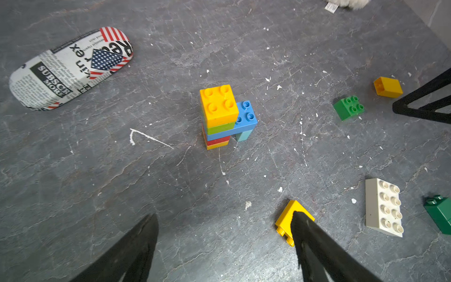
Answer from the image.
Query: Looking at a see-through print of this image from behind, is the yellow brick at (219, 109) to the left or right of the green square lego brick at (348, 107)?
[1] right
[2] left
Result: [1]
Query: If you set aside whichever of the yellow brick at (219, 109) and the white brick at (376, 186) is farther from the camera, is the yellow brick at (219, 109) what remains?
[1] yes
[2] no
Result: [1]
Query: Relative to the green square lego brick at (348, 107), is a leftward gripper move in the camera view a move toward or away from it?
[1] away from
[2] toward
Result: [1]
Query: Passing an item from the spot of the white brick at (376, 186) to the spot of the yellow brick at (219, 109), which image direction does it move: left or right?
[1] right
[2] left
Result: [2]
Query: If they were exactly equal in size, which would fill less of the frame: the green square lego brick at (348, 107) or the yellow brick at (219, 109)?
[1] the yellow brick
[2] the green square lego brick
Result: [2]
Query: If objects in the photo were listed from top to bottom, which of the white brick at (376, 186) or the green square lego brick at (348, 107) would come later?
[1] the white brick
[2] the green square lego brick
Result: [1]
